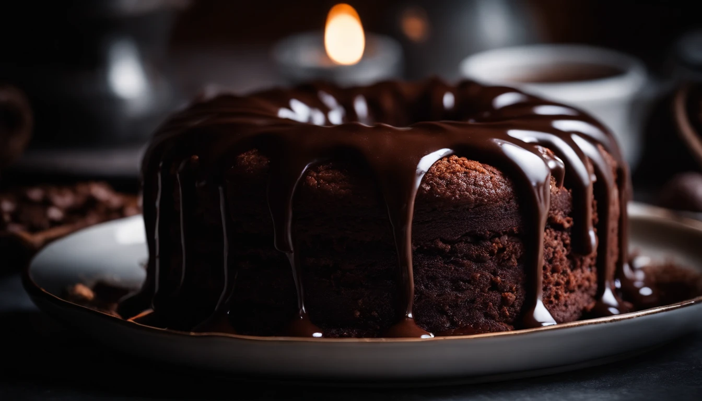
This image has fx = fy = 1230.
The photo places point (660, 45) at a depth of 834 millimeters.
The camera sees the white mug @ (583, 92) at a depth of 661 millimeters.
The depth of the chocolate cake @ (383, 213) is 442 millimeters.
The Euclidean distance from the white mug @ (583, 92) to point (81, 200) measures 272 millimeters.
